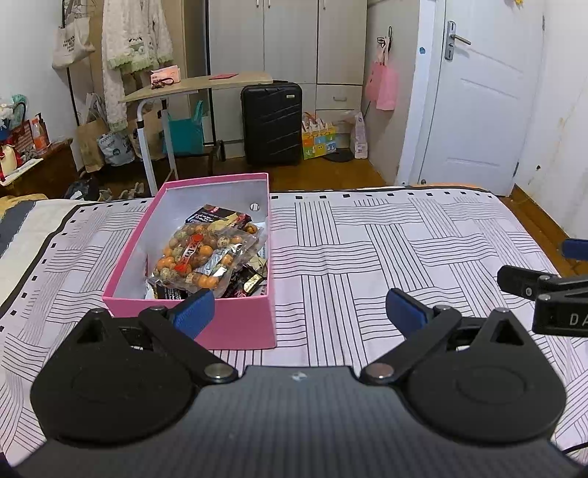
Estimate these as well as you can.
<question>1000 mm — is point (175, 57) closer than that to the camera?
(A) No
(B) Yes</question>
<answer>(A) No</answer>
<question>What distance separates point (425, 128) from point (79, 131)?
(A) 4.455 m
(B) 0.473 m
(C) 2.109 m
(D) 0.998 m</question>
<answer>(C) 2.109 m</answer>
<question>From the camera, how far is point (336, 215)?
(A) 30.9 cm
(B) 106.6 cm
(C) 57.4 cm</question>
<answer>(C) 57.4 cm</answer>
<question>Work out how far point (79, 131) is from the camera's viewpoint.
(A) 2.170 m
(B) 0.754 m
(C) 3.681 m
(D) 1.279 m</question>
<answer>(D) 1.279 m</answer>
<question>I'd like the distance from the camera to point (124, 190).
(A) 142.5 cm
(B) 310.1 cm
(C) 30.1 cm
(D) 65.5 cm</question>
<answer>(A) 142.5 cm</answer>
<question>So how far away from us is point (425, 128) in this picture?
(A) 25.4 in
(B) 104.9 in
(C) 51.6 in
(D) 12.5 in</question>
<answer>(C) 51.6 in</answer>
